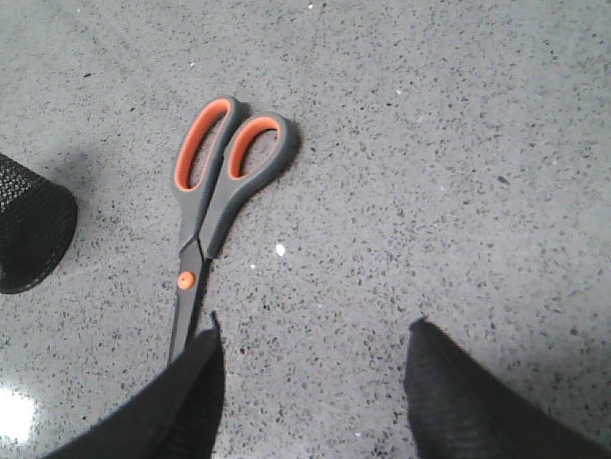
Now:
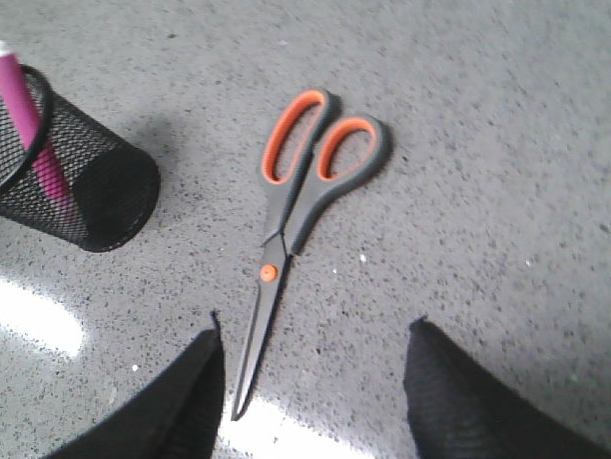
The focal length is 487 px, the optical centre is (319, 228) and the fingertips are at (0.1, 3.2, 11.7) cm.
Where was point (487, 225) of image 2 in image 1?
[394, 196]
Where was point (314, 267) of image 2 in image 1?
[233, 267]
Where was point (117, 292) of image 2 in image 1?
[36, 330]
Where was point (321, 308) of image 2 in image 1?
[243, 307]
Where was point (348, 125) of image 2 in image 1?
[255, 125]
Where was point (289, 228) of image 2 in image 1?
[204, 232]
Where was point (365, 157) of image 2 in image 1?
[273, 151]
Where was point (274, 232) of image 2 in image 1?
[189, 239]
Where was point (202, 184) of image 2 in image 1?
[118, 207]
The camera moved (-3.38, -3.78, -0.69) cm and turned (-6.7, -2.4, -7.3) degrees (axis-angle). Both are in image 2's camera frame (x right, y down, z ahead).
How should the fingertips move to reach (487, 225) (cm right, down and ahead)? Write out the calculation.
Match in image 1: (394, 196)
Lens distortion: small
Without the rotation = (394, 196) rotated by (6.7, 2.4, 7.3) degrees = (423, 149)
Disparity in y = 149 - 225 = -76 px
Pixels from centre = 149 - 228 = -79 px
Depth = (focal length * move down - pixels from centre * move ahead) / disparity = (487 * (-3.78) - (-79) * (-0.69)) / (-76) = (-1840.86 - 54.51) / (-76) = -1895.37 / (-76) = 24.9 cm
Right of the camera = (x - centre x) * depth / focal length = (487 - 319) * 24.9 / 487 = 8.6 cm
Down from the camera = (y - centre y) * depth / focal length = (225 - 228) * 24.9 / 487 = -0.2 cm
From the fingertips = (right, down, depth) - fingertips = (8.6, -0.2, 24.9) - (0.1, 3.2, 11.7) = (8.5, -3.4, 13.2) cm
Between the fingers? no
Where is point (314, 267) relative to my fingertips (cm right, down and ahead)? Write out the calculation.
Match in image 1: (233, 267)
Lens distortion: small
Without the rotation = (233, 267) rotated by (6.7, 2.4, 7.3) degrees = (253, 200)
Disparity in y = 200 - 267 = -67 px
Pixels from centre = 200 - 228 = -28 px
Depth = (focal length * move down - pixels from centre * move ahead) / disparity = (487 * (-3.78) - (-28) * (-0.69)) / (-67) = (-1840.86 - 19.32) / (-67) = -1860.18 / (-67) = 27.8 cm
Right of the camera = (x - centre x) * depth / focal length = (314 - 319) * 27.8 / 487 = -0.3 cm
Down from the camera = (y - centre y) * depth / focal length = (267 - 228) * 27.8 / 487 = 2.2 cm
From the fingertips = (right, down, depth) - fingertips = (-0.3, 2.2, 27.8) - (0.1, 3.2, 11.7) = (-0.4, -1.0, 16.1) cm
Between the fingers? no
